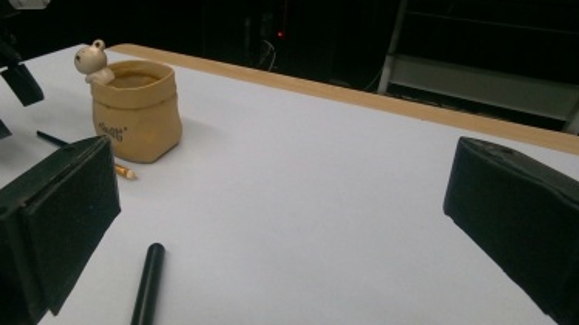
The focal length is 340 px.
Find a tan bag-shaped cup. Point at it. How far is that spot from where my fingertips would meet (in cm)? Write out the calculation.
Where the fingertips would meet: pixel (279, 158), depth ≈ 11.2 cm
Tan bag-shaped cup: pixel (137, 101), depth ≈ 28.2 cm
Forward = object depth − fingertip depth = 28.2 − 11.2 = 17.0 cm
Right of the fingertips ≈ -10.6 cm
Down from the fingertips ≈ -3.8 cm
Total distance = √(forward² + right² + down²) = √(17.0² + (-10.6)² + (-3.8)²) = 20.4 cm
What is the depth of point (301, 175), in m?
0.304
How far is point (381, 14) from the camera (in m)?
1.613
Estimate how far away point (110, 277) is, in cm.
21.3
